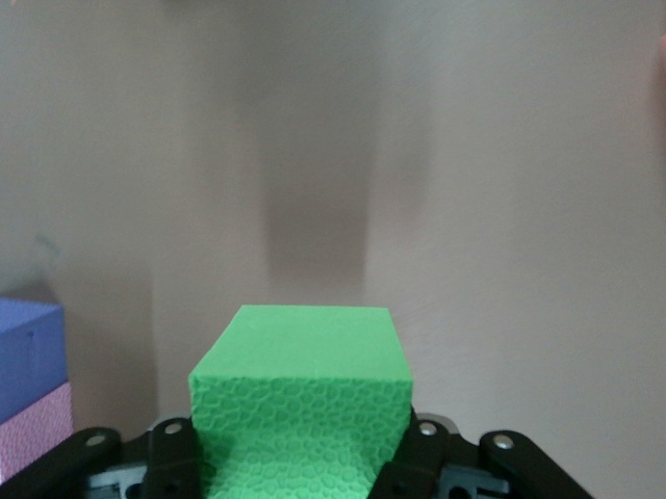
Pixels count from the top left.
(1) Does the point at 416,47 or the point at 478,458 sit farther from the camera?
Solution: Farther: the point at 416,47
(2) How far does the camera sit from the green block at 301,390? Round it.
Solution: 11 cm, roughly.
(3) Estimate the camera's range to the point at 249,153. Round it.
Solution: Approximately 25 cm.
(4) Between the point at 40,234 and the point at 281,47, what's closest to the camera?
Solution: The point at 281,47, I think.
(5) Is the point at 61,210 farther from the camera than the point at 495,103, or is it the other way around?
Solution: The point at 61,210 is deeper.
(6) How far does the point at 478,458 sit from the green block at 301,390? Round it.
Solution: ~5 cm
